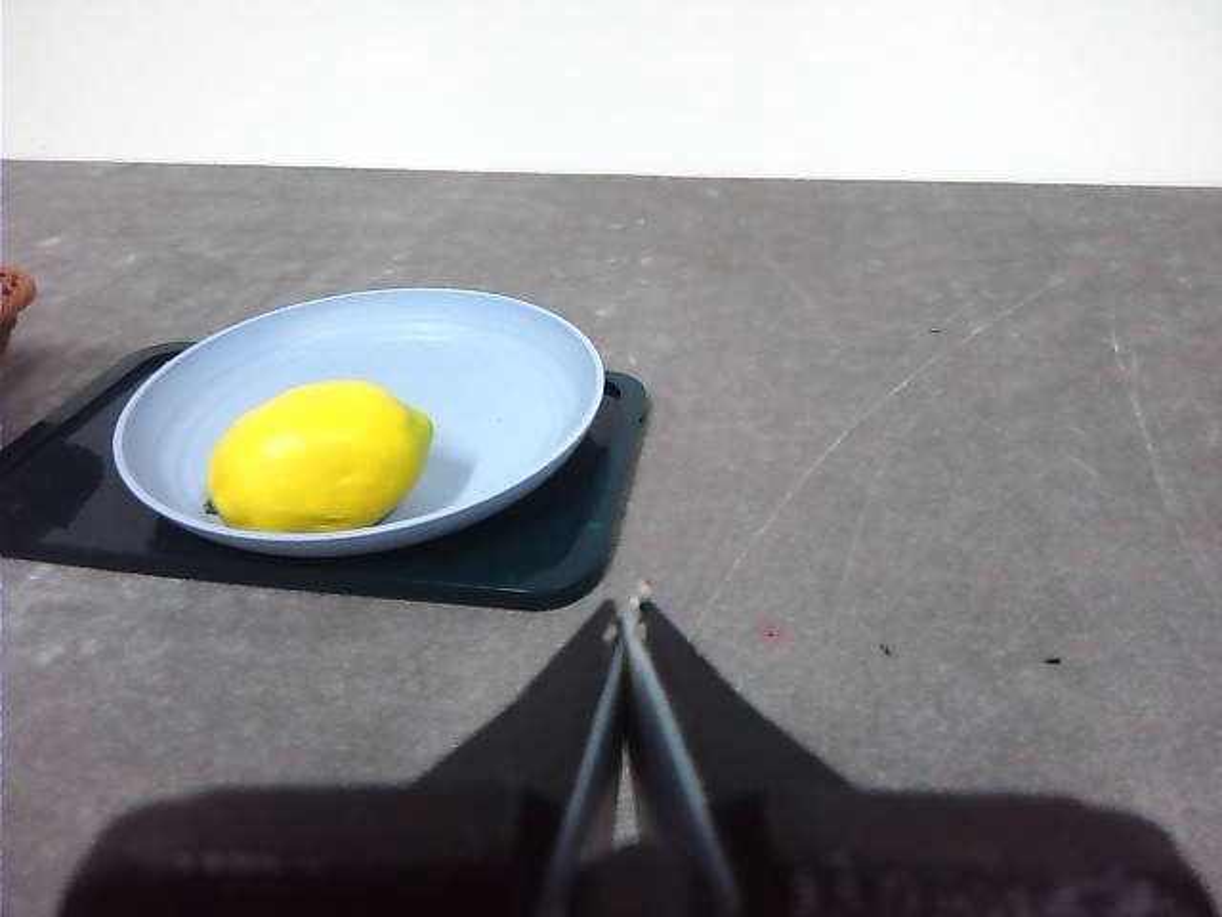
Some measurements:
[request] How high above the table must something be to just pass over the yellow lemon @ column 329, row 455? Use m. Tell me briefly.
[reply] Its top is 0.058 meters up.
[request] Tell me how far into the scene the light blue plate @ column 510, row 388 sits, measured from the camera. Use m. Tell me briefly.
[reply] Looks like 0.402 meters.
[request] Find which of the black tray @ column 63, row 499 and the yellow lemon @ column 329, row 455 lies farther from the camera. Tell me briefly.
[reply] That's the black tray.
